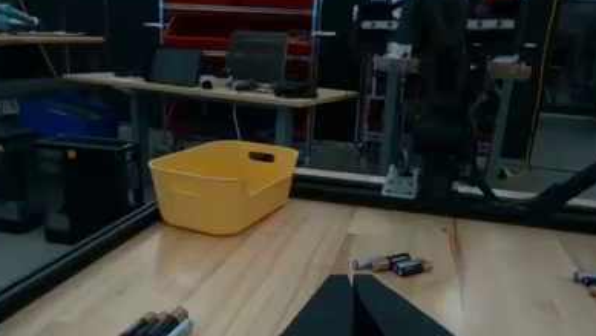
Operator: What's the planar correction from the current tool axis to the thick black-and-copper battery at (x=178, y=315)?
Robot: left: 116 mm, down: 171 mm
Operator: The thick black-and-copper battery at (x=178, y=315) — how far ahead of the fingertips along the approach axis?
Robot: 269 mm
